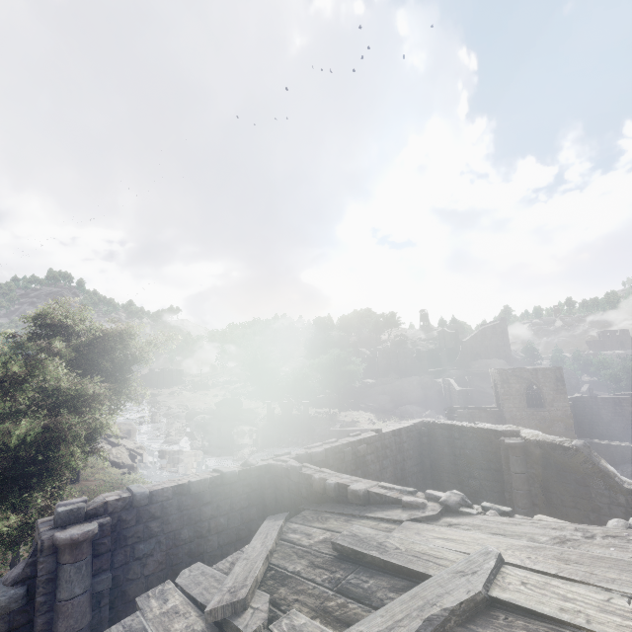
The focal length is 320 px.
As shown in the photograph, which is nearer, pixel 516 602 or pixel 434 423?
pixel 516 602

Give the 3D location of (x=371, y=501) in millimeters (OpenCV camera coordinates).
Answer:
(1354, 4493, 7668)

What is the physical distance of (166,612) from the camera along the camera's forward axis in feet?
18.7

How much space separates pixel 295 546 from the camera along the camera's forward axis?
680 cm

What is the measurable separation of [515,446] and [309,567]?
1122 centimetres

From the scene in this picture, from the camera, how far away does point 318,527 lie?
7402 millimetres

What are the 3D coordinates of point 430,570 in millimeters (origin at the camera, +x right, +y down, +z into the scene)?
(1634, 3643, 4527)

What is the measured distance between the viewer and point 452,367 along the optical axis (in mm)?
73875

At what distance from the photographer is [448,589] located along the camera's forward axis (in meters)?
4.00

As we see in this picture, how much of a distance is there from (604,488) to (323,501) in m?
10.8

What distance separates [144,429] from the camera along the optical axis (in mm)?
58781

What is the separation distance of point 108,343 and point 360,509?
1949cm

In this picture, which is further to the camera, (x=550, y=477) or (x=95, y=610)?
(x=550, y=477)

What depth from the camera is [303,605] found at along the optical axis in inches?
189

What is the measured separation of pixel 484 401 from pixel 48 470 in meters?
65.9

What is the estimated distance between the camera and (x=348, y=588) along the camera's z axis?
16.1ft

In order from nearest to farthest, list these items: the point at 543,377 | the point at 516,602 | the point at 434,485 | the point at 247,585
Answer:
1. the point at 516,602
2. the point at 247,585
3. the point at 434,485
4. the point at 543,377

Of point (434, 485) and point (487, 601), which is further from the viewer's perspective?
point (434, 485)

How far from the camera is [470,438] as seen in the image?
593 inches

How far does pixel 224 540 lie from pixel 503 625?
828cm

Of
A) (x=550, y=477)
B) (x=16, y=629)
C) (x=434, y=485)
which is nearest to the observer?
(x=16, y=629)

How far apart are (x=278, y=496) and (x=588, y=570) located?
329 inches

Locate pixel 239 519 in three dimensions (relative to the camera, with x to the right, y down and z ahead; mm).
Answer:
(-2373, 6322, 9797)
